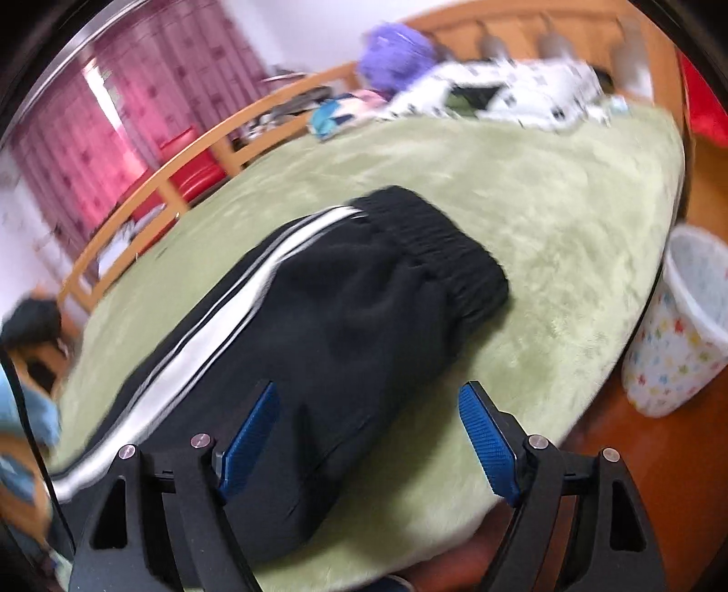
Question: How far into the scene is the surface at (368, 179), counting from the camera, in inches? A rough figure will do. Tell me briefly.
Answer: Roughly 17 inches from the viewpoint.

Question: So how far away from us is the surface at (559, 420) in this picture, in inches? A rough figure will do. Tell me briefly.
Answer: 5 inches or so.

Question: Quick one: depth of the surface at (401, 485), in inches? A rough figure will do. Answer in a sentence.
Answer: The camera is 6 inches from the surface at (401, 485).

